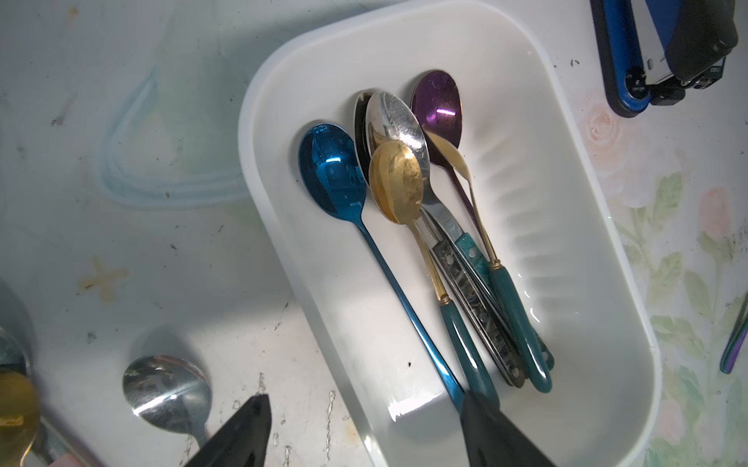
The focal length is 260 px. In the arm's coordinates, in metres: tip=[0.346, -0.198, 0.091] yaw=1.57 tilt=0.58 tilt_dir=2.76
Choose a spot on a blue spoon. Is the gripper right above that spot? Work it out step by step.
Blue spoon: pixel (328, 166)
Going straight down, the gripper lands at: (339, 334)
Error right in the image ≈ -0.010 m
Error up in the image ≈ 0.095 m
Image right, in the arm's axes = (cos(yaw), sin(yaw)) = (cos(1.57), sin(1.57)) = (0.001, 1.000)
Image up, in the arm's axes = (-sin(yaw), cos(yaw)) = (-1.000, 0.001)
Move = error right × image right + error up × image up = -0.010 × (0.001, 1.000) + 0.095 × (-1.000, 0.001) = (-0.095, -0.010) m
Goal = tip + move = (0.346, -0.198) + (-0.095, -0.010) = (0.251, -0.208) m
Distance to move = √((-0.095)² + (-0.010)²) = 0.096 m
Lined up (within 0.02 m)? 0.096 ≥ 0.02, so no
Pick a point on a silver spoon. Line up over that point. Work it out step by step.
Silver spoon: pixel (164, 385)
Going straight down, the gripper lands at: (339, 334)
Error right in the image ≈ -0.091 m
Error up in the image ≈ -0.014 m
Image right, in the arm's axes = (cos(yaw), sin(yaw)) = (cos(1.57), sin(1.57)) = (0.001, 1.000)
Image up, in the arm's axes = (-sin(yaw), cos(yaw)) = (-1.000, 0.001)
Move = error right × image right + error up × image up = -0.091 × (0.001, 1.000) + (-0.014) × (-1.000, 0.001) = (0.014, -0.091) m
Goal = tip + move = (0.346, -0.198) + (0.014, -0.091) = (0.360, -0.289) m
Distance to move = √(0.014² + (-0.091)²) = 0.092 m
Lined up before the move (within 0.02 m)? 0.092 ≥ 0.02, so no
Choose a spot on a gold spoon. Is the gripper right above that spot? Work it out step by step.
Gold spoon: pixel (396, 179)
Going straight down, the gripper lands at: (339, 334)
Error right in the image ≈ 0.028 m
Error up in the image ≈ 0.089 m
Image right, in the arm's axes = (cos(yaw), sin(yaw)) = (cos(1.57), sin(1.57)) = (0.001, 1.000)
Image up, in the arm's axes = (-sin(yaw), cos(yaw)) = (-1.000, 0.001)
Move = error right × image right + error up × image up = 0.028 × (0.001, 1.000) + 0.089 × (-1.000, 0.001) = (-0.089, 0.028) m
Goal = tip + move = (0.346, -0.198) + (-0.089, 0.028) = (0.257, -0.170) m
Distance to move = √((-0.089)² + 0.028²) = 0.093 m
Lined up (within 0.02 m)? 0.093 ≥ 0.02, so no
